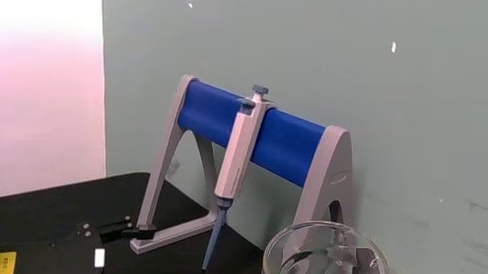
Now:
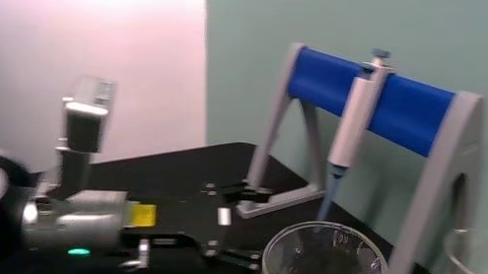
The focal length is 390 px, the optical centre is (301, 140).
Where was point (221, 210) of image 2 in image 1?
[97, 251]
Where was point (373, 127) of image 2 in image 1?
[255, 159]
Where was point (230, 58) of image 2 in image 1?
[129, 86]
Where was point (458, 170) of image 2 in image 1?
[331, 198]
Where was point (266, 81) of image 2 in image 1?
[165, 110]
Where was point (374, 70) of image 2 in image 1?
[252, 105]
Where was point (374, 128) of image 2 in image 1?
[256, 160]
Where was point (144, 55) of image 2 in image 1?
[31, 82]
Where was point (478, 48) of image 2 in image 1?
[350, 84]
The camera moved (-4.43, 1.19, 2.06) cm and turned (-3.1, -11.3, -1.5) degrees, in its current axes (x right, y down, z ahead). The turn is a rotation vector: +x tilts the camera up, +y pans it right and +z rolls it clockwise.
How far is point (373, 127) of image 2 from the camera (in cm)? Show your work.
In image 1: (255, 159)
Lens distortion: small
With the camera's turn undone = (255, 159) rotated by (3.1, 11.3, 1.5) degrees = (332, 138)
Disparity in x = 332 − 373 = -41 px
Pixels from centre = 332 − 301 = 31 px
Depth = (focal length × move right − pixels from centre × move ahead) / disparity = (390 × (-4.43) − 31 × 2.06) / (-41) = (-1727.7 − 63.86) / (-41) = -1791.56 / (-41) = 43.7 cm
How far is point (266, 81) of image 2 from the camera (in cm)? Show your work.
In image 1: (165, 110)
Lens distortion: small
With the camera's turn undone = (165, 110) rotated by (3.1, 11.3, 1.5) degrees = (247, 88)
Disparity in x = 247 − 266 = -19 px
Pixels from centre = 247 − 301 = -54 px
Depth = (focal length × move right − pixels from centre × move ahead) / disparity = (390 × (-4.43) − (-54) × 2.06) / (-19) = (-1727.7 − (-111.24)) / (-19) = -1616.46 / (-19) = 85.1 cm
